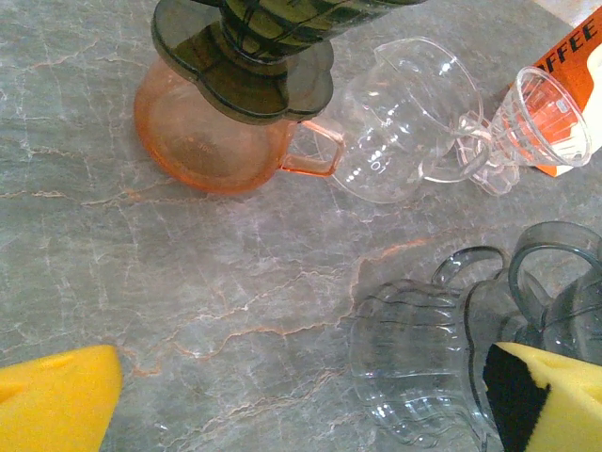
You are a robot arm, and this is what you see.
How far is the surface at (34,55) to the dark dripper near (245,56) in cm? That's roughly 15.2 cm.
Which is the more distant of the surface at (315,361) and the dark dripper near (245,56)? I think the surface at (315,361).
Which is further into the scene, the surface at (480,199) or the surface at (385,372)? the surface at (480,199)
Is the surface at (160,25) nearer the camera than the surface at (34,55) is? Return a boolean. true
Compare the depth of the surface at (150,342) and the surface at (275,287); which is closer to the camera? Closer: the surface at (150,342)
